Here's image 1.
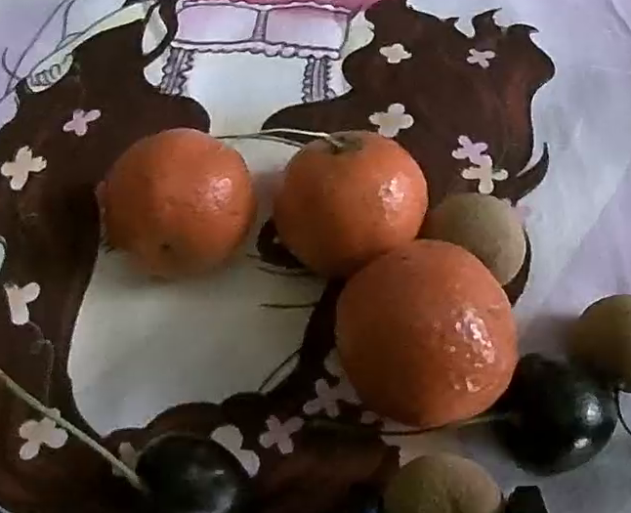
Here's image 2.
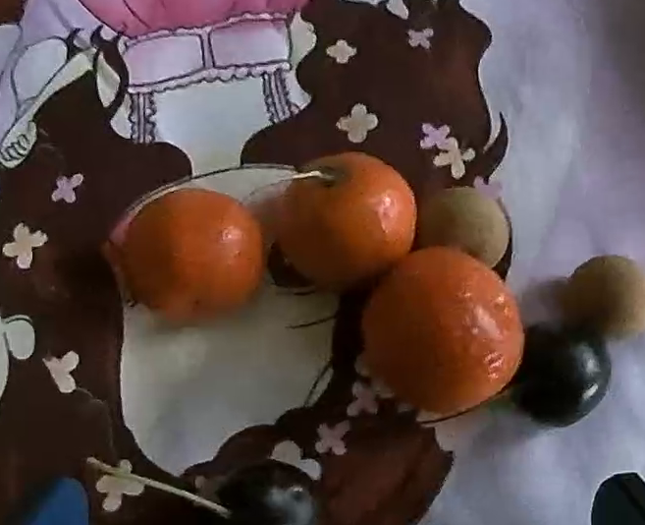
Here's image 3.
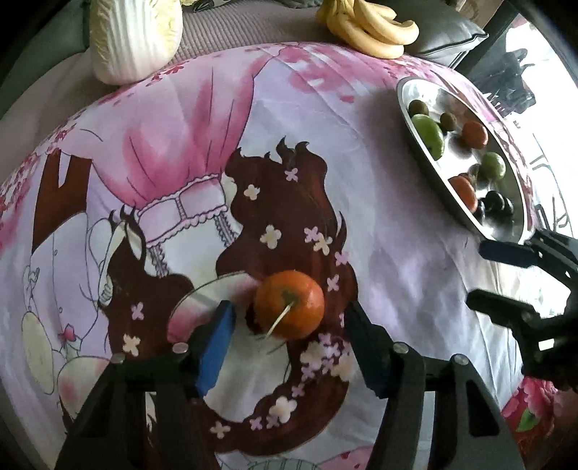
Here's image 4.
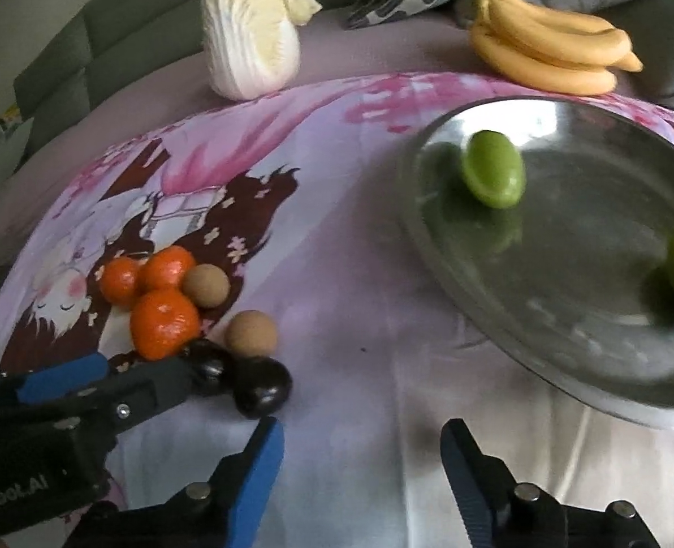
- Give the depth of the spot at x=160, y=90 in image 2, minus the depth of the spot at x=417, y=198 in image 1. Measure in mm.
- 52 millimetres.
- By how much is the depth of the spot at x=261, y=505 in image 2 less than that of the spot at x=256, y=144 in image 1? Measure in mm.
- 42 millimetres.
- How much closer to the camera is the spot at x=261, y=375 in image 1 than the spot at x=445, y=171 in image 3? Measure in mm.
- 36 millimetres.
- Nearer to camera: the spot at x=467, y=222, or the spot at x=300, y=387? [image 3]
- The spot at x=300, y=387.
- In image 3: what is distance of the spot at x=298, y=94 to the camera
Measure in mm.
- About 164 millimetres.
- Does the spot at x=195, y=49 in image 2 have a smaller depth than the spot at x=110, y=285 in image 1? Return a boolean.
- False
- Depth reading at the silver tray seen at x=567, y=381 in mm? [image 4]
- About 90 millimetres.
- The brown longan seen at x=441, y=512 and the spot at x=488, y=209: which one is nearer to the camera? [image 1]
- The brown longan seen at x=441, y=512.
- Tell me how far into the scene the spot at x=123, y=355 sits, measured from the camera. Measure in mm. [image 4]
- About 197 millimetres.
